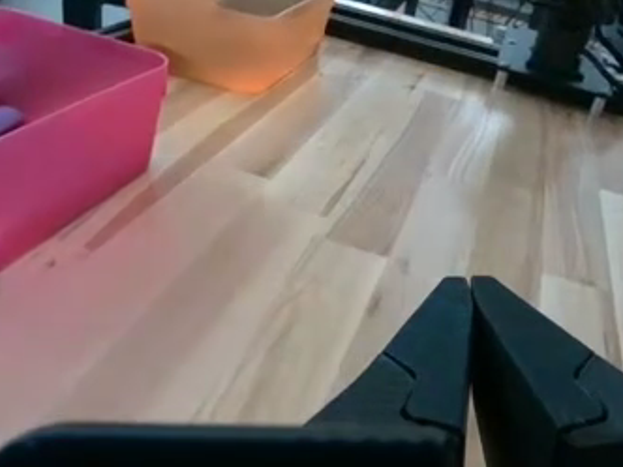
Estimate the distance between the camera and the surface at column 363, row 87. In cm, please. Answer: 56.0 cm
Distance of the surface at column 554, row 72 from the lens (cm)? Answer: 61.2 cm
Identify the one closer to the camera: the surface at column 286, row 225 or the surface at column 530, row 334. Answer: the surface at column 530, row 334
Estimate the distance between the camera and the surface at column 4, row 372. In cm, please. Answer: 25.4 cm
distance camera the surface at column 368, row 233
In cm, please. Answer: 36.0 cm
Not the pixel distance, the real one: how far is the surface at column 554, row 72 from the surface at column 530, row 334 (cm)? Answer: 61.2 cm
